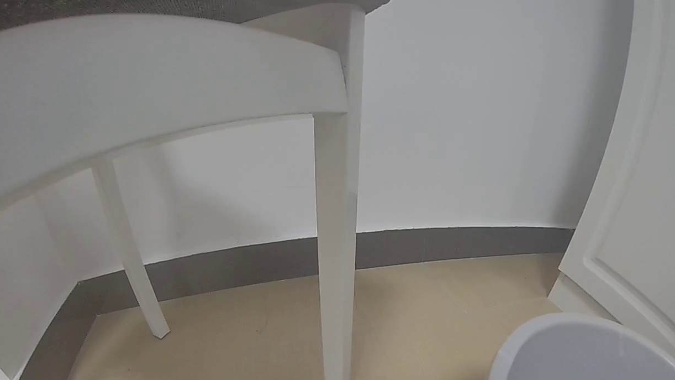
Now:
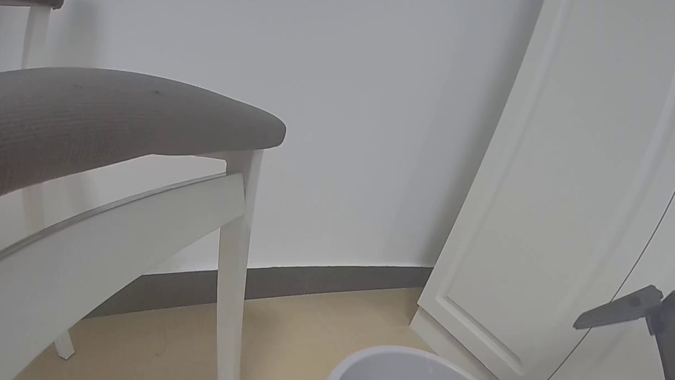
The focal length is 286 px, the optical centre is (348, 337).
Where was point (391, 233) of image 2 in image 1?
[518, 186]
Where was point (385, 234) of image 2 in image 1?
[512, 187]
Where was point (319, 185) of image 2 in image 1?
[431, 129]
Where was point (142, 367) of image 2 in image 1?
[241, 344]
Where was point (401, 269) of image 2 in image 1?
[532, 230]
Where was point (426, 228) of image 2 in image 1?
[557, 179]
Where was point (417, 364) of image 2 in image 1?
[604, 342]
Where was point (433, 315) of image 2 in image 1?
[579, 283]
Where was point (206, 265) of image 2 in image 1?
[309, 231]
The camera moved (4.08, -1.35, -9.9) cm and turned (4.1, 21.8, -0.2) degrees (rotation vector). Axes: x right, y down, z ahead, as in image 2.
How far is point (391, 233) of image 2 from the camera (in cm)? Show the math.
Same point in image 1: (518, 186)
Lens distortion: too large to triangulate
Depth by eye: about 86.3 cm
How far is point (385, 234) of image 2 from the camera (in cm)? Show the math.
Same point in image 1: (512, 187)
Lens distortion: too large to triangulate
Depth by eye: about 85.3 cm
